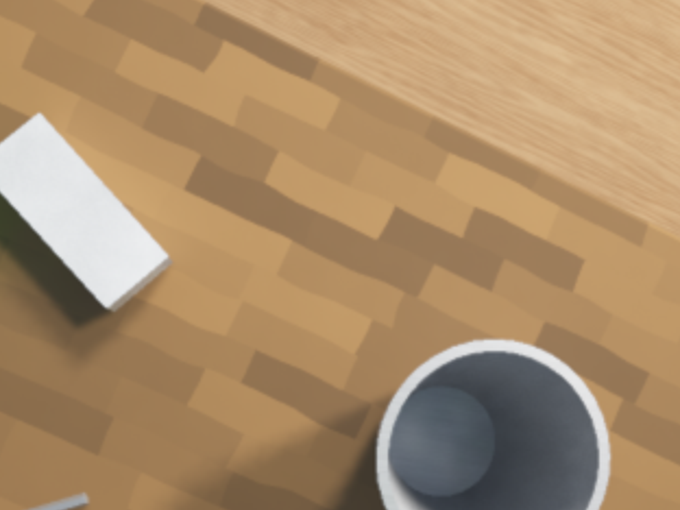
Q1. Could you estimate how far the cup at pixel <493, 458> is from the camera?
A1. 337 mm

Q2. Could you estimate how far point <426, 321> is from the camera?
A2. 348 mm

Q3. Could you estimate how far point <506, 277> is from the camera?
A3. 352 mm

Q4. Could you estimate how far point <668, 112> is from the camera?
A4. 1109 mm

